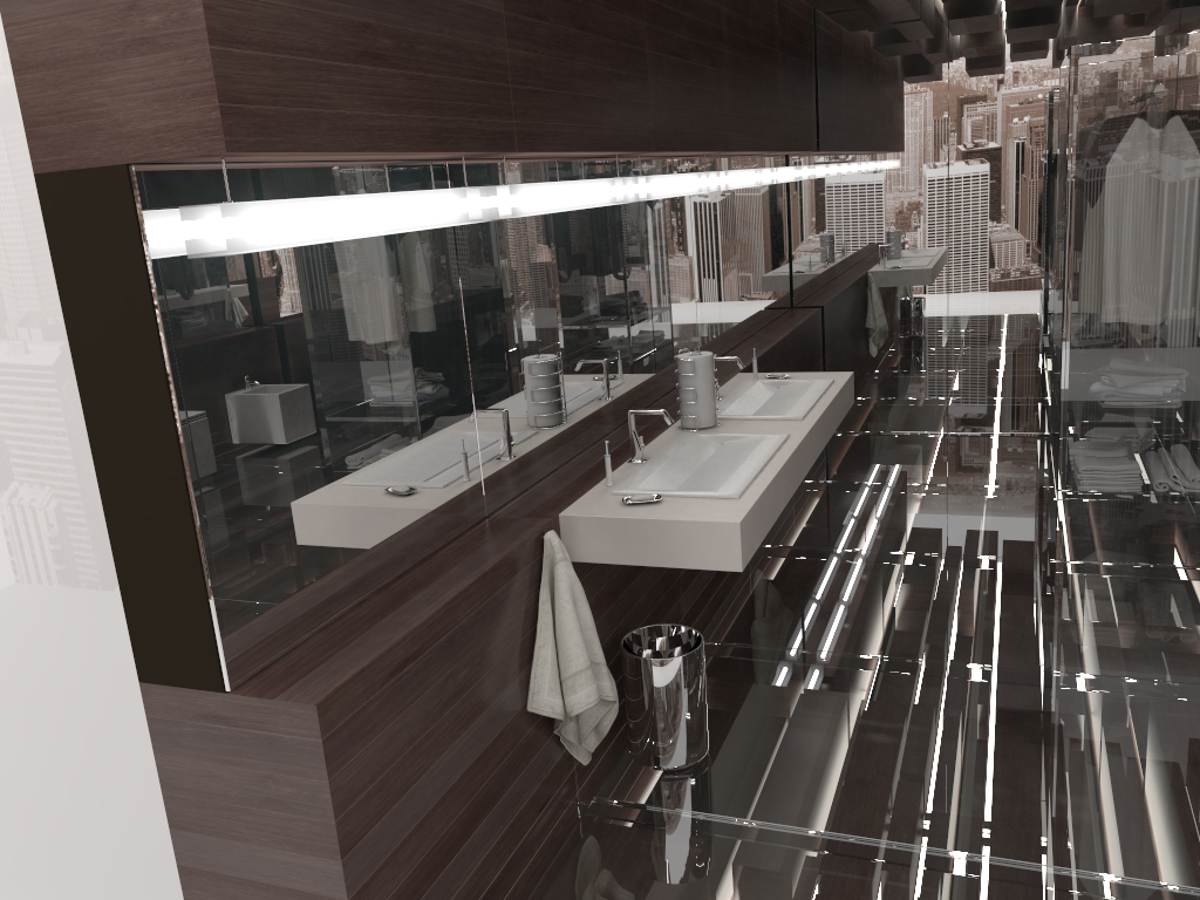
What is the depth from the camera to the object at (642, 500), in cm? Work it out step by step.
Edge pixels: (621, 500), (662, 498)
True size parallel to the image plane ≈ 11.0 cm
Apparent size = sqrt((662 - 621)^2 + (500 - 498)^2) = 41 px
Focal length ≈ 1040 px
Depth = focal length * true size / apparent size = 1040 * 11.0 / 41 = 279.0 cm
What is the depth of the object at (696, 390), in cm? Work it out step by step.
Edge pixels: (695, 351), (698, 429)
True size parallel to the image plane ≈ 26.9 cm
Apparent size = sqrt((698 - 695)^2 + (429 - 351)^2) = 78 px
Depth = focal length * true size / apparent size = 1040 * 26.9 / 78 = 358.7 cm
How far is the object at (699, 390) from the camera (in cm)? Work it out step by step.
Edge pixels: (695, 350), (698, 429)
True size parallel to the image plane ≈ 26.7 cm
Apparent size = sqrt((698 - 695)^2 + (429 - 350)^2) = 79 px
Depth = focal length * true size / apparent size = 1040 * 26.7 / 79 = 351.5 cm
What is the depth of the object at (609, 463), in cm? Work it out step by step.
Edge pixels: (605, 440), (610, 487)
True size parallel to the image plane ≈ 13.4 cm
Apparent size = sqrt((610 - 605)^2 + (487 - 440)^2) = 47 px
Depth = focal length * true size / apparent size = 1040 * 13.4 / 47 = 296.5 cm
